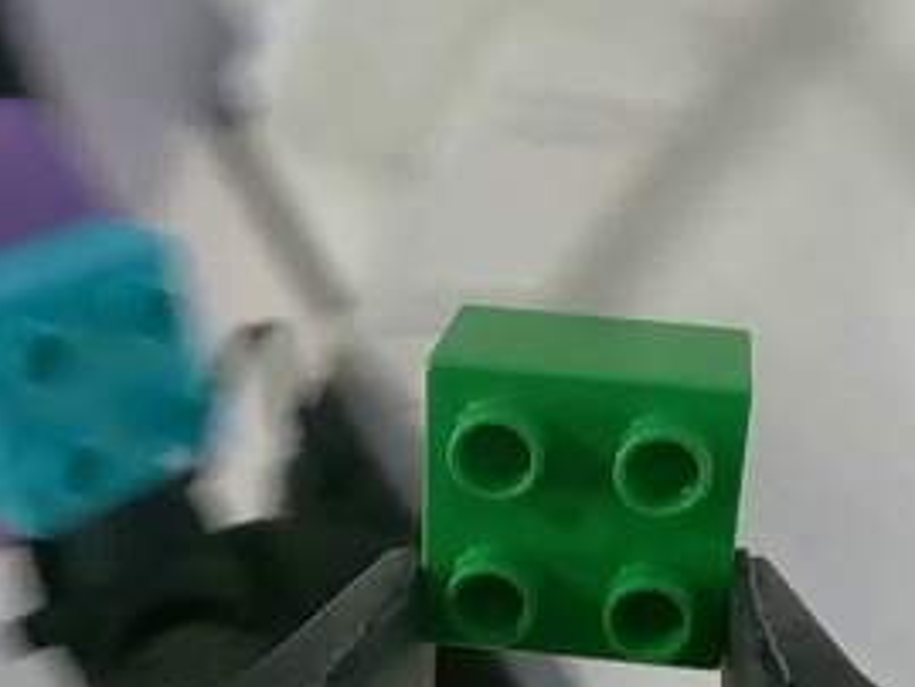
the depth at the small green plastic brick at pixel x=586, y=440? 127 millimeters.
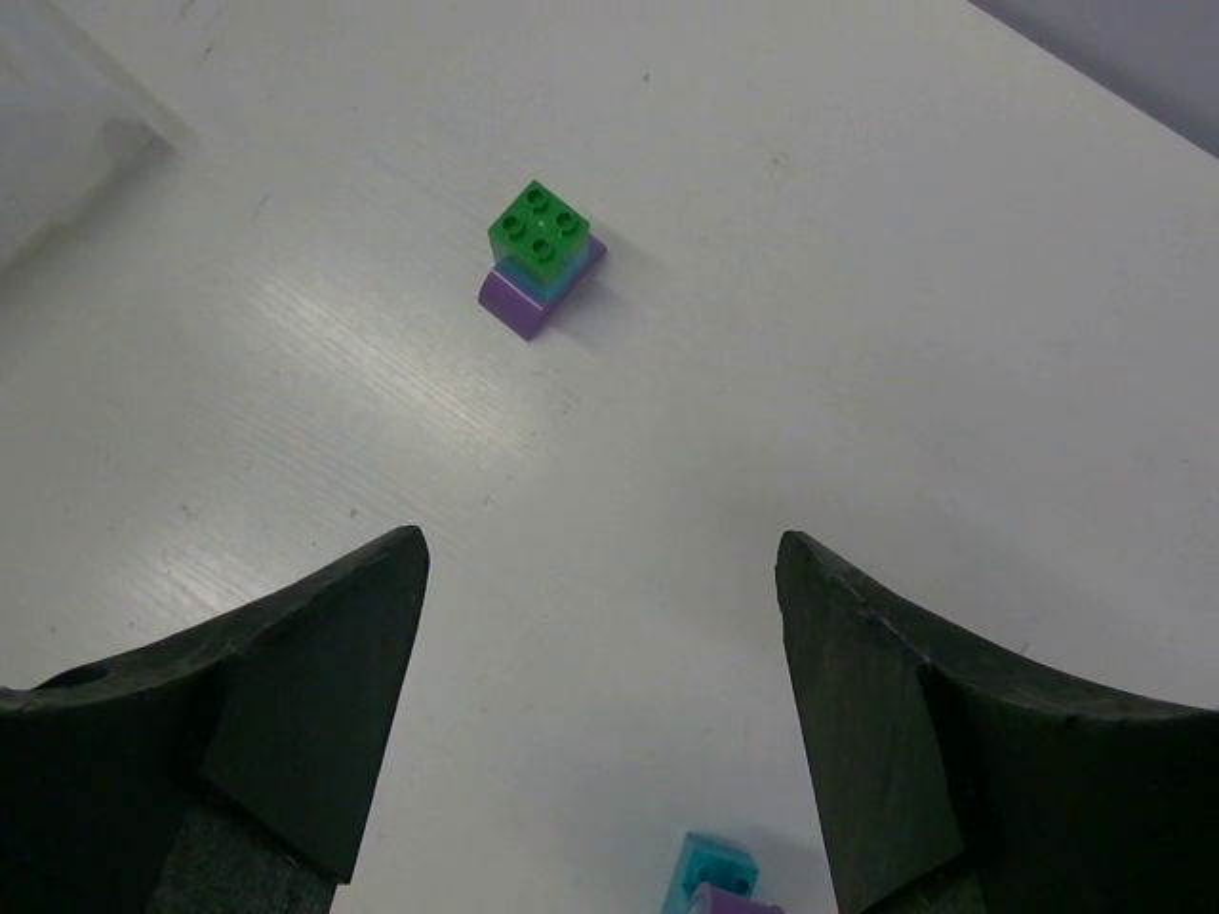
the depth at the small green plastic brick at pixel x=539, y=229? 316 millimeters.
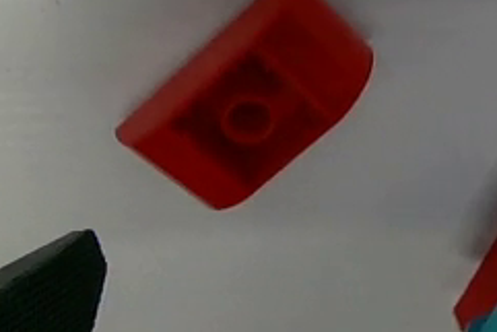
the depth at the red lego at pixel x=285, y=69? 190 millimeters.
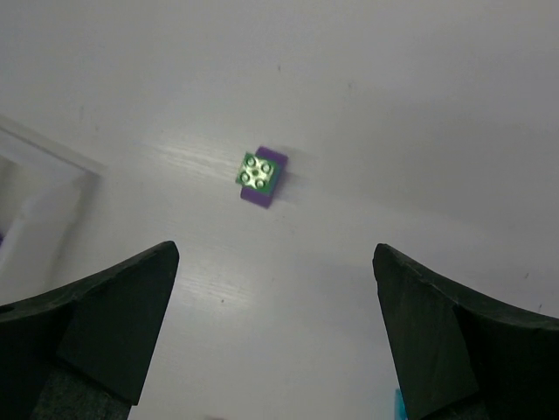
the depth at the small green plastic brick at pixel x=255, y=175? 329 millimeters.
